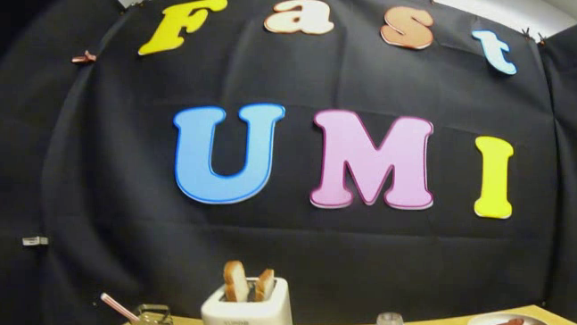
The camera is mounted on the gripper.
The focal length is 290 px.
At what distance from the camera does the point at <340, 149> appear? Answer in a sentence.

That's 789 millimetres.

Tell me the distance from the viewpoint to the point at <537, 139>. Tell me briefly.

Somewhere near 859 millimetres.

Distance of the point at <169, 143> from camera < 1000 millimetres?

Yes.

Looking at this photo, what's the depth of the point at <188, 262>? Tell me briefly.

Depth: 696 millimetres.

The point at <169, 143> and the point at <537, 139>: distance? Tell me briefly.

About 1296 millimetres, straight-line.

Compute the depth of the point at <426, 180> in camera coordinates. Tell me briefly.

775 millimetres or so.

